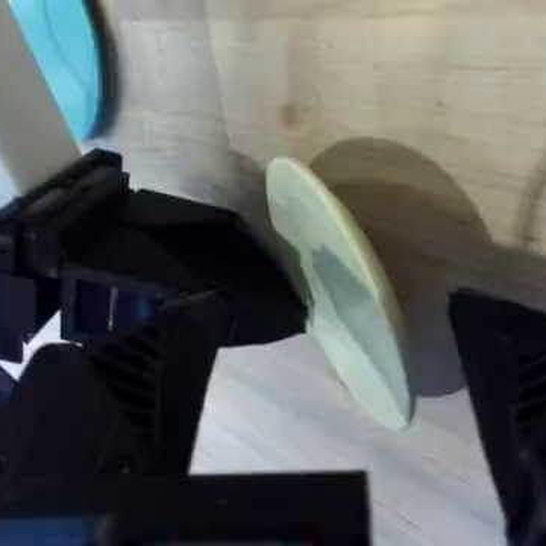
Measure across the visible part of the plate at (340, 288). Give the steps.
Actual size ≈ 10.5 cm
Edge pixels: (300, 163), (391, 429)
Size in pixels = sqrt((391 - 300)^2 + (429 - 163)^2) = 281 px
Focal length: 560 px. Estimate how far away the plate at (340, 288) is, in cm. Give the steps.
Distance = focal length * actual size / size in pixels = 560 * 10.5 / 281 = 20.9 cm
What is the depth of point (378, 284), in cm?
16.7
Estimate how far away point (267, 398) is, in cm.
32.5
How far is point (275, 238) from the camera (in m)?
0.273
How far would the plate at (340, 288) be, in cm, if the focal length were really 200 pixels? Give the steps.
Distance = focal length * actual size / size in pixels = 200 * 10.5 / 281 = 7.5 cm
